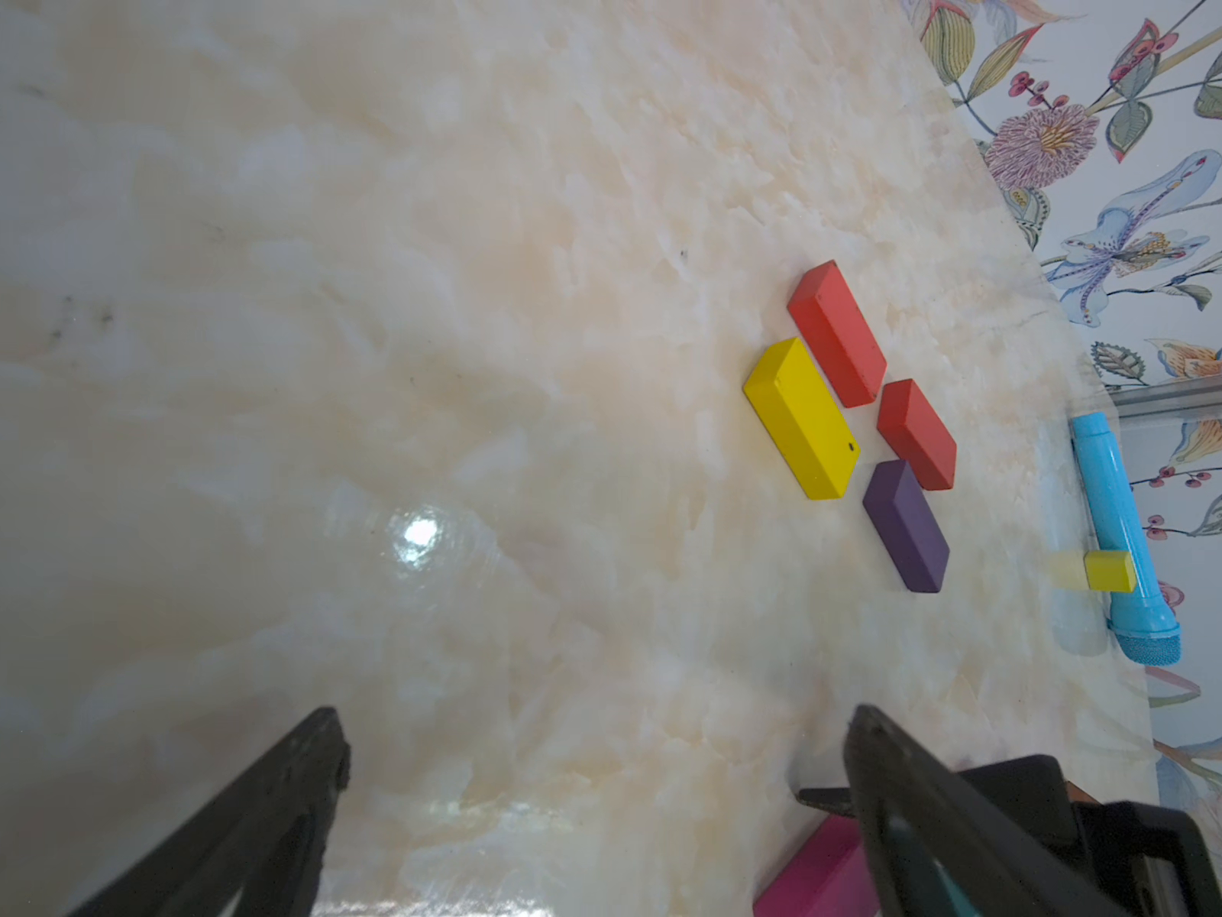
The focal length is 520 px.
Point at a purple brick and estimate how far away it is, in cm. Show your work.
Location: (908, 529)
Endpoints: (877, 465), (939, 590)
Size in the image = sqrt((939 - 877)**2 + (590 - 465)**2) = 140 px
Actual size ~ 6.6 cm
Distance = focal length * actual size / size in the image = 520 * 6.6 / 140 = 24.5 cm
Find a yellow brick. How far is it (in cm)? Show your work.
Location: (791, 399)
Endpoints: (765, 352), (844, 492)
Size in the image = sqrt((844 - 765)**2 + (492 - 352)**2) = 161 px
Actual size ~ 6.5 cm
Distance = focal length * actual size / size in the image = 520 * 6.5 / 161 = 21.0 cm
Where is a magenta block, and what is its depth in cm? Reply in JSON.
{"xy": [822, 886], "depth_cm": 17.2}
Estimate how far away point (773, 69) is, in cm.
25.7
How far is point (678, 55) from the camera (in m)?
0.211
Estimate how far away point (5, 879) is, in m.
0.080
